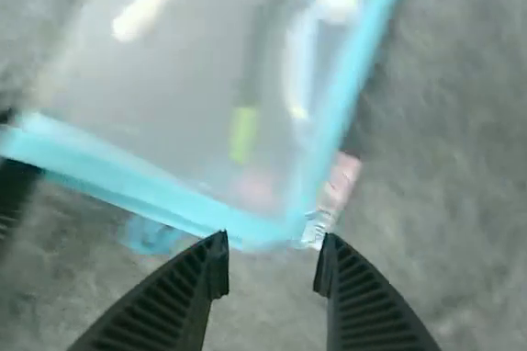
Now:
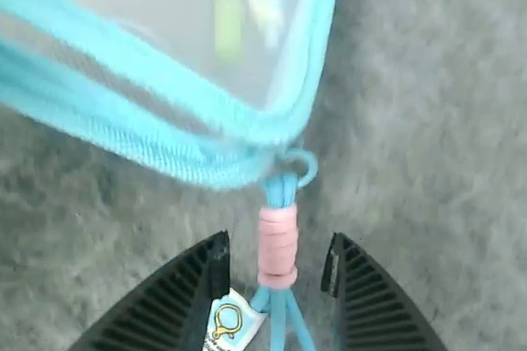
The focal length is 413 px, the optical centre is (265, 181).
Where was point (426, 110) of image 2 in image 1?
[423, 100]
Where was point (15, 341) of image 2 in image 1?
[128, 271]
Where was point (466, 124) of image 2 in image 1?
[457, 110]
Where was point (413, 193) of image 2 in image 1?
[404, 170]
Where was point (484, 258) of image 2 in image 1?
[454, 217]
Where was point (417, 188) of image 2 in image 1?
[408, 166]
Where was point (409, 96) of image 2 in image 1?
[411, 87]
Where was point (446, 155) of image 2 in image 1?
[436, 138]
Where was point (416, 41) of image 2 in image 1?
[422, 35]
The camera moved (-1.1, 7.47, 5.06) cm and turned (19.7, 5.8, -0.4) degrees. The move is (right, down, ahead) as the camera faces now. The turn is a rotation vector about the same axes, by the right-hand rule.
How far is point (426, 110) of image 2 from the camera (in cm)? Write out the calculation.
Same point in image 1: (423, 100)
Lens distortion: small
With the camera's turn undone = (423, 100) rotated by (-19.7, -5.8, 0.4) degrees = (376, 245)
Shift in y = 245 - 110 = 135 px
Pixels from centre = 245 - 181 = 64 px
Depth = (focal length * move down - pixels from centre * move ahead) / shift = (413 * 7.47 - 64 * 5.06) / 135 = (3085.11 - 323.84) / 135 = 2761.27 / 135 = 20.5 cm
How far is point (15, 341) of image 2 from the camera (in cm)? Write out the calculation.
Same point in image 1: (128, 271)
Lens distortion: small
With the camera's turn undone = (128, 271) rotated by (-19.7, -5.8, 0.4) degrees = (52, 446)
Shift in y = 446 - 341 = 105 px
Pixels from centre = 446 - 181 = 265 px
Depth = (focal length * move down - pixels from centre * move ahead) / shift = (413 * 7.47 - 265 * 5.06) / 105 = (3085.11 - 1340.9) / 105 = 1744.21 / 105 = 16.6 cm
